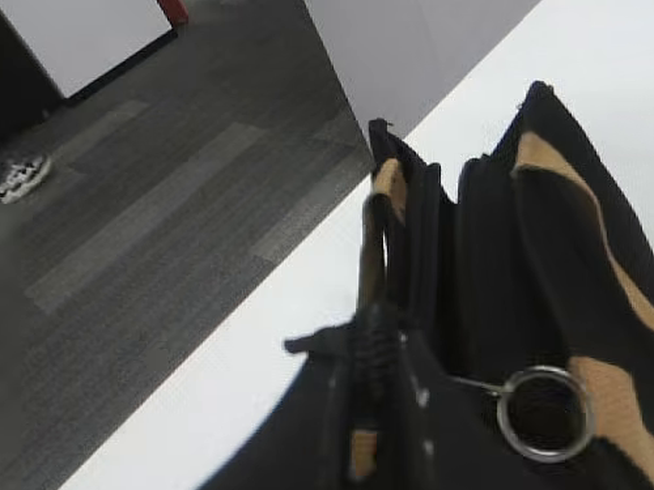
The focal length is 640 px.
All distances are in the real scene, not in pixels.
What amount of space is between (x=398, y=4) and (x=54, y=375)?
4.082 ft

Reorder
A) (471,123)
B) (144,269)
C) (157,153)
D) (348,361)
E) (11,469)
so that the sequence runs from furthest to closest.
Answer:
(157,153)
(144,269)
(11,469)
(471,123)
(348,361)

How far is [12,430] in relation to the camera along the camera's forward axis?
158.2 cm

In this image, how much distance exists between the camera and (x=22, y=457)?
150.2cm

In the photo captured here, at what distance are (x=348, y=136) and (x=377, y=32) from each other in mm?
767

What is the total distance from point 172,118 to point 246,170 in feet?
2.46

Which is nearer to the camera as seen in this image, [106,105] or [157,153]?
[157,153]

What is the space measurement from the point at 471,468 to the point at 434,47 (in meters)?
1.06

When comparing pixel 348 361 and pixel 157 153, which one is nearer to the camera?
pixel 348 361

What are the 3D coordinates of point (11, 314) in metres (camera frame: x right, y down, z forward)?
(-0.939, 0.203, 1.998)

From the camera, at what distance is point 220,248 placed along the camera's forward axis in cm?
179.2

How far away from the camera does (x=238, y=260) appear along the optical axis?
1.71 m

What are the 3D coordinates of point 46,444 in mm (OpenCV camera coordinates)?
(-620, 441, 1501)

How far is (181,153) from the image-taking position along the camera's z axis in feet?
7.73

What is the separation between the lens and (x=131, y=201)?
7.321ft

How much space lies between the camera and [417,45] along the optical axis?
3.589 feet

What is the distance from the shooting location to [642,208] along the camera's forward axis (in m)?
0.40
